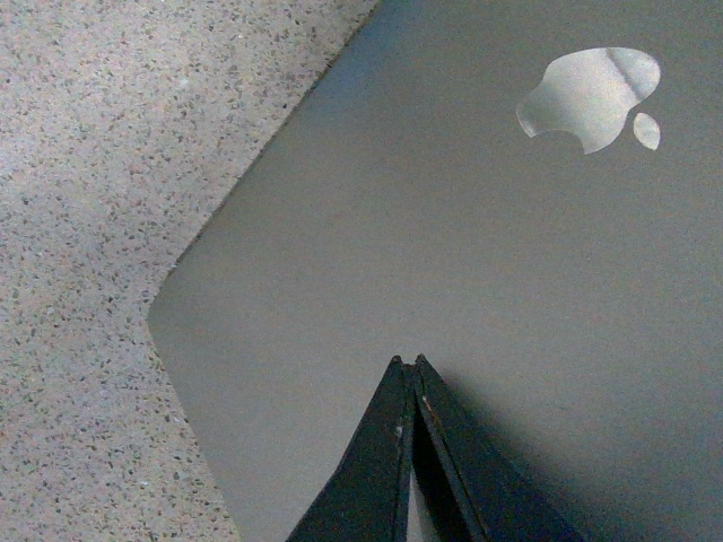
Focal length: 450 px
> Where along the depth axis is the spot at pixel 60,499, counting from the camera in meters?
Approx. 0.200 metres.
> Where along the depth axis is the spot at pixel 27,180, counting from the camera in meters?
Approx. 0.213 metres.
> Where along the depth axis is the spot at pixel 233,426, counting from the camera in meters?
Approx. 0.183 metres.
> Where along the depth axis is the spot at pixel 229,90, counting from the camera in meters?
Approx. 0.197 metres.
> Where along the depth axis is the spot at pixel 700,191, counting from the camera in meters?
Approx. 0.086 metres.
